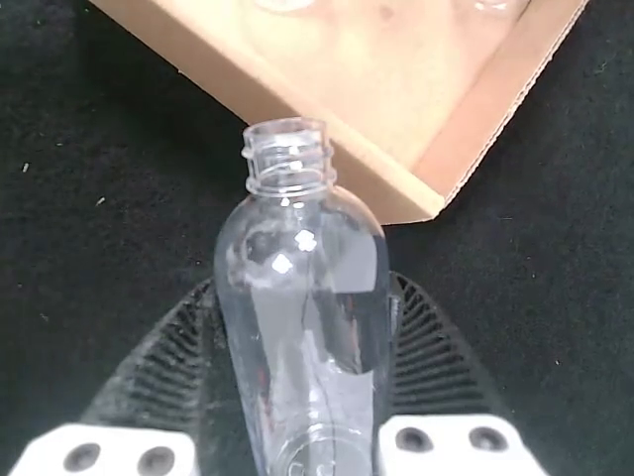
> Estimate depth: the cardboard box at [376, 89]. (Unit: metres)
0.194m.
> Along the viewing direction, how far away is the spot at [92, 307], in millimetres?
171mm.
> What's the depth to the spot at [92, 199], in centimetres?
17.4cm.
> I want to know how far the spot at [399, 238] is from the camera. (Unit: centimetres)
19.3cm.
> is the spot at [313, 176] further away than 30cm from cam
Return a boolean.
False
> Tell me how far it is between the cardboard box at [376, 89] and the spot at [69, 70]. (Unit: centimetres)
12.3cm.
